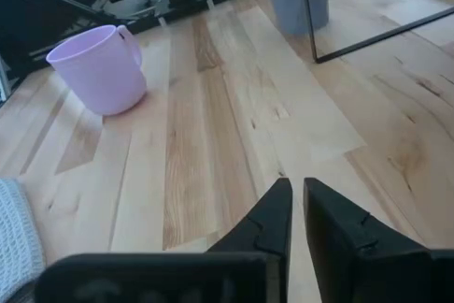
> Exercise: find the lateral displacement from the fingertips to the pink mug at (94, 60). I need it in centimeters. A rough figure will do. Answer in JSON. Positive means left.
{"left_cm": 21}
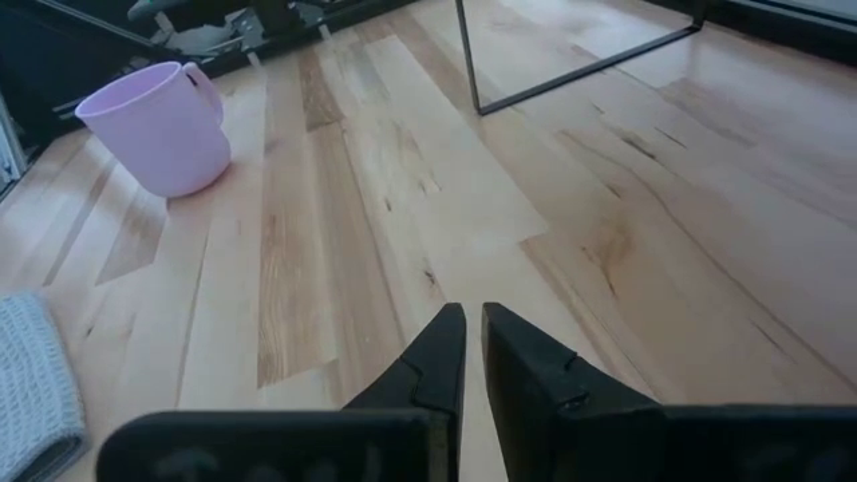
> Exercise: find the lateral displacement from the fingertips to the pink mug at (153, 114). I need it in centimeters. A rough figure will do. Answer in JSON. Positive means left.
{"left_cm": 22}
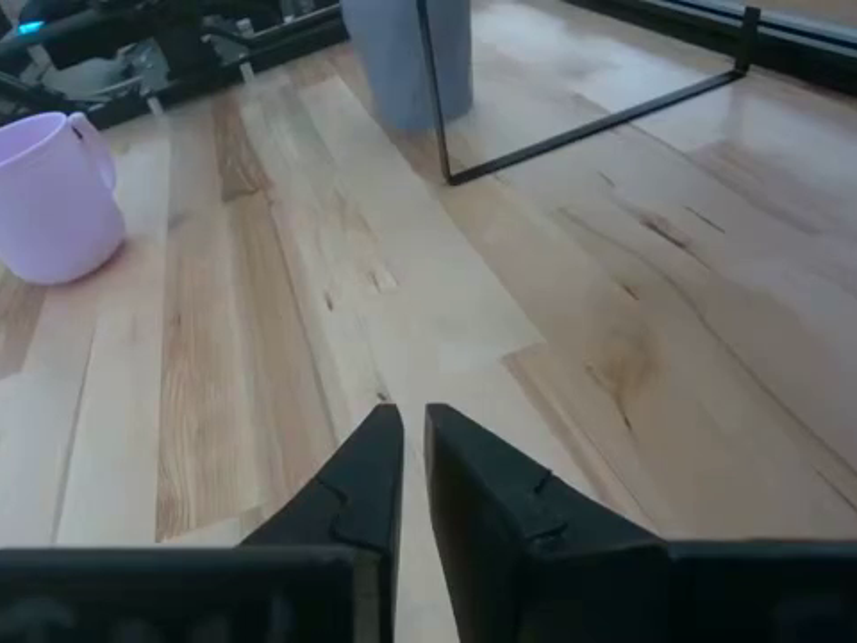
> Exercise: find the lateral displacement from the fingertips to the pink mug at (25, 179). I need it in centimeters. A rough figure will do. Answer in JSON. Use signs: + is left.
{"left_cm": 21}
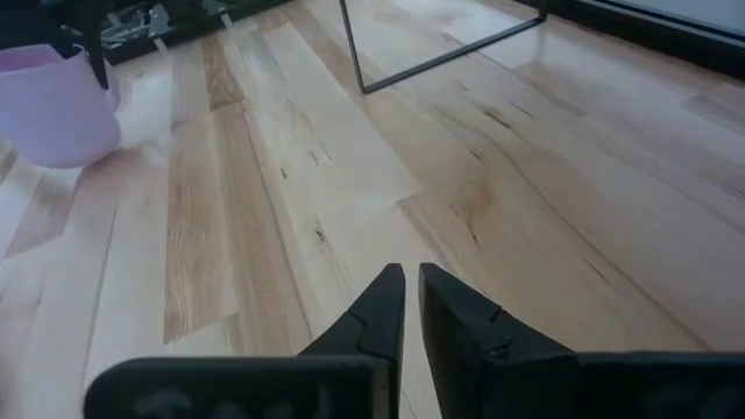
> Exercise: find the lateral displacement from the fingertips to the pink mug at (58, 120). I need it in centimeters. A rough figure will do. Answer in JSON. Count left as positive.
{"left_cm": 28}
